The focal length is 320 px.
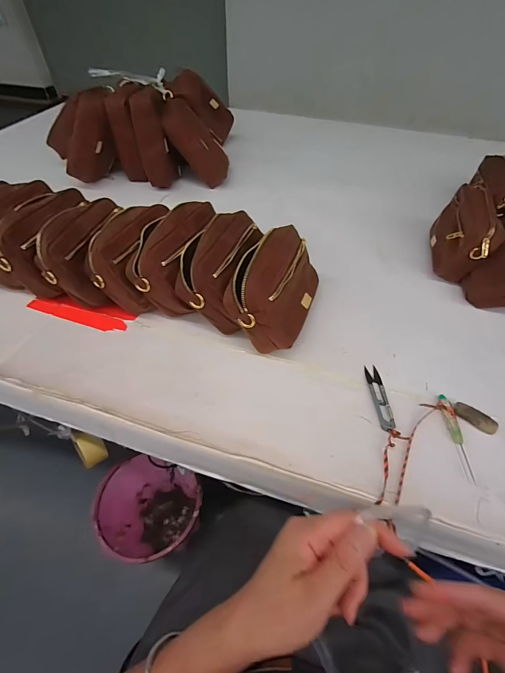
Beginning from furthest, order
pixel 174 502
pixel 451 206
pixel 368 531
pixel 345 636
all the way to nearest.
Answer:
pixel 174 502 → pixel 451 206 → pixel 345 636 → pixel 368 531

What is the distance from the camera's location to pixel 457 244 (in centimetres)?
57.8

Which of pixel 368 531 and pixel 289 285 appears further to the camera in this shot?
pixel 289 285

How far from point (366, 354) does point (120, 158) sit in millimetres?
791

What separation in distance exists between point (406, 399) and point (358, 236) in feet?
1.446

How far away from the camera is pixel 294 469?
37.7cm

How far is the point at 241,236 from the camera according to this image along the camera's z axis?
1.632 feet

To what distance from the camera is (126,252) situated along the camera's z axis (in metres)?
0.492

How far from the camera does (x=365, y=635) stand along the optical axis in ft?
1.334

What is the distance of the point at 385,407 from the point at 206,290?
0.298m

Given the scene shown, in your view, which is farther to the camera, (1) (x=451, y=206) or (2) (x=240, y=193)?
(2) (x=240, y=193)

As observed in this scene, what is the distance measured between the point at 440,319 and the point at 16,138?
4.781 feet

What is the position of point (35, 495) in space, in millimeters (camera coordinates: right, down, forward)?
(-937, 686, 1362)

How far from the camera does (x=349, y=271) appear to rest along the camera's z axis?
653mm

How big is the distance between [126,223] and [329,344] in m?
0.389

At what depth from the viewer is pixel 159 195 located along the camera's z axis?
81.8 centimetres

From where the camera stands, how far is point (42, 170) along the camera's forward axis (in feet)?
3.937

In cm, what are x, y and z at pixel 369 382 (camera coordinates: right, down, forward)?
(17.2, 6.7, 46.1)

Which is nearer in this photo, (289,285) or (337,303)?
(289,285)

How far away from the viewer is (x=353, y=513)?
9.41 inches

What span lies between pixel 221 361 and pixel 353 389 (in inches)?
7.90

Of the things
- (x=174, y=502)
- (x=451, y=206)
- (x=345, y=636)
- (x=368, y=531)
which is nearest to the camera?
(x=368, y=531)

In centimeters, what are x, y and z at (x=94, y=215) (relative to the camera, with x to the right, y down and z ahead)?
(-26.5, -20.4, 53.0)
